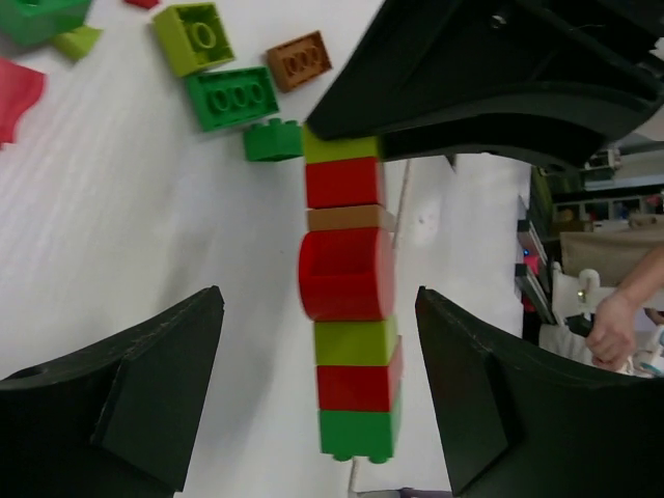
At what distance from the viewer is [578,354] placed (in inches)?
41.59

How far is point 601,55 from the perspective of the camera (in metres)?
0.13

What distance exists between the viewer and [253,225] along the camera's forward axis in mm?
277

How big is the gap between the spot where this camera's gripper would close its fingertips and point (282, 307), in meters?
0.15

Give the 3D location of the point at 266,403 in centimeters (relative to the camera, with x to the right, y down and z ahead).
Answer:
(-4.8, 10.6, 28.0)

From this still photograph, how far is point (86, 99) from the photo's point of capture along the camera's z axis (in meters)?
0.19

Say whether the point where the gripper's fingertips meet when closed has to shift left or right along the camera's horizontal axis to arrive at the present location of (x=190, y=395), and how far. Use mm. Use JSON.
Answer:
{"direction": "left", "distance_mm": 36}

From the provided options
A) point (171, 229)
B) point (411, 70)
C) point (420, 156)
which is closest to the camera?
point (411, 70)

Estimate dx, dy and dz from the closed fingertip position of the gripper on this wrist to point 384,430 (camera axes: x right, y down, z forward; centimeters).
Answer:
(2.7, 5.6, 1.8)

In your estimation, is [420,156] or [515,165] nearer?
[420,156]

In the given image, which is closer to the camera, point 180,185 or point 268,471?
point 180,185

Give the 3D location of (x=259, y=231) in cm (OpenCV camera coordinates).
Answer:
(-5.3, -1.2, 28.2)

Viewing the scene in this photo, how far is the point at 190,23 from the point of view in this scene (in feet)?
0.74

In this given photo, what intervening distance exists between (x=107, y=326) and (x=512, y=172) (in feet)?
2.89

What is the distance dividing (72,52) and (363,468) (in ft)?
1.22

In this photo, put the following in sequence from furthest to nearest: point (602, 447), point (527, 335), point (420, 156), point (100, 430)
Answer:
point (527, 335), point (420, 156), point (100, 430), point (602, 447)

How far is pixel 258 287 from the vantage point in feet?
0.92

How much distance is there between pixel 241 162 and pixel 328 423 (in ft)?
0.57

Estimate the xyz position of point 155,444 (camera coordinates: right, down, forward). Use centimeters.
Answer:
(-4.4, 4.7, 9.7)

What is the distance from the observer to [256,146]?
268 mm

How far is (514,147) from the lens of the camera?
188 millimetres

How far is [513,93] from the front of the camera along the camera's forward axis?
14.1 cm

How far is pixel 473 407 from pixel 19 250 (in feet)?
0.61

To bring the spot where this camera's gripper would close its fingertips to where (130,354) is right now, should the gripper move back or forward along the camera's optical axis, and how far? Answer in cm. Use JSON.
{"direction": "back", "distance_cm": 6.2}

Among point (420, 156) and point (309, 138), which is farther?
point (420, 156)

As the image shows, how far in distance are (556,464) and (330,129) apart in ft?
0.45

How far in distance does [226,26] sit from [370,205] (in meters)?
0.18
